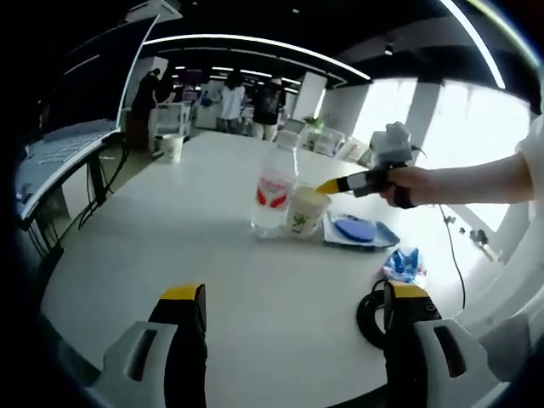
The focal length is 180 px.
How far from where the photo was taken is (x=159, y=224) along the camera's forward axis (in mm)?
250

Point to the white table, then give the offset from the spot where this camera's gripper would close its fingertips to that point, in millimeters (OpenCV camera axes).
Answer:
[161,246], offset (-190, 4, 93)

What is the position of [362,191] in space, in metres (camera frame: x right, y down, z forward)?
(0.124, -0.031, 0.287)

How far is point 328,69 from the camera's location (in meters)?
3.92

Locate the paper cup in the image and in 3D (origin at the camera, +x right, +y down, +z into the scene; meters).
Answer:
[304, 210], at (0.025, 0.001, 0.292)

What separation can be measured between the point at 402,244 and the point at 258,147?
76.9 cm

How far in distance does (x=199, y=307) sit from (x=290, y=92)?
237.22 inches

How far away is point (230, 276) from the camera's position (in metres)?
0.22

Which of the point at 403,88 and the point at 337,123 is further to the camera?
the point at 337,123

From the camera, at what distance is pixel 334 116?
16.585ft

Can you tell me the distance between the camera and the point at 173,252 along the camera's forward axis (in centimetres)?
21.9

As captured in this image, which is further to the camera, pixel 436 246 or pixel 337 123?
pixel 337 123

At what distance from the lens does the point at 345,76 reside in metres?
4.05

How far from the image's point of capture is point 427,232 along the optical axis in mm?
566

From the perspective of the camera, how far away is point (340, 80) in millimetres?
4336

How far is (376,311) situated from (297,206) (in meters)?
0.21

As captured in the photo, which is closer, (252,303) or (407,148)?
(252,303)

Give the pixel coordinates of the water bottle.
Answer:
(273,191)

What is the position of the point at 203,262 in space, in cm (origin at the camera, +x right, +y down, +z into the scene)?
(-12.0, 7.3, 22.5)

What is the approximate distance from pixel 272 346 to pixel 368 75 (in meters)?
5.08
